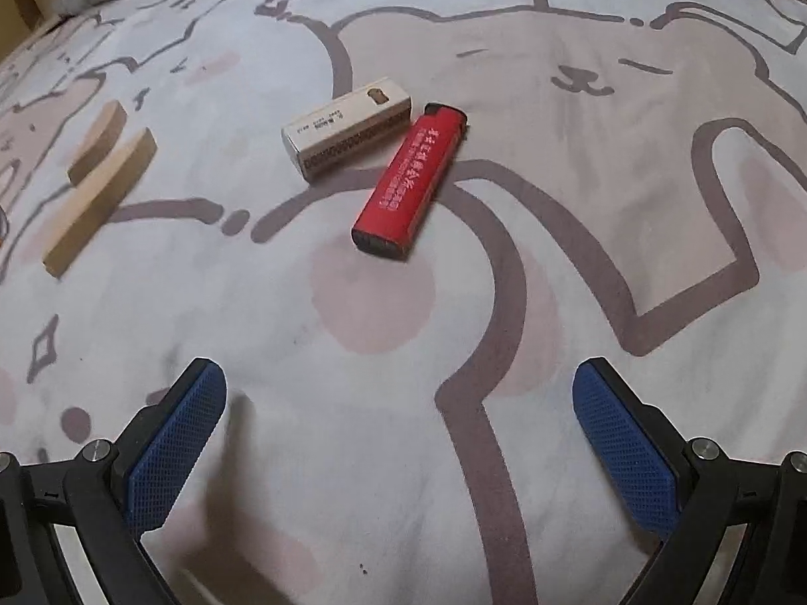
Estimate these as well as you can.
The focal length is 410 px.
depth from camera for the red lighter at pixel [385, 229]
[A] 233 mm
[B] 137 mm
B

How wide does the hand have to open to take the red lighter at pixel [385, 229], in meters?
0.020 m.

